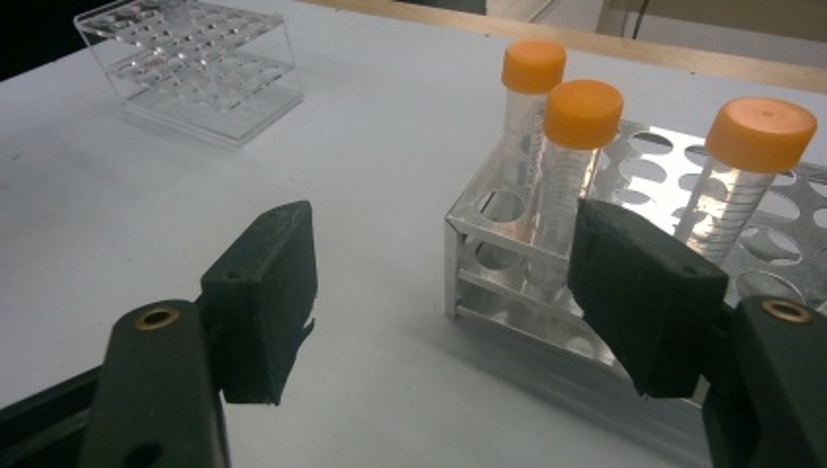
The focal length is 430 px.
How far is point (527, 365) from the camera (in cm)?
20.2
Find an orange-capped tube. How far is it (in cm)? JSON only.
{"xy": [761, 131], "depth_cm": 10.3}
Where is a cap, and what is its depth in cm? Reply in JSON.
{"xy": [535, 55], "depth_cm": 14.2}
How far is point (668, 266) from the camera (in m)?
0.072
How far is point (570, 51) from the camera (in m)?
0.421
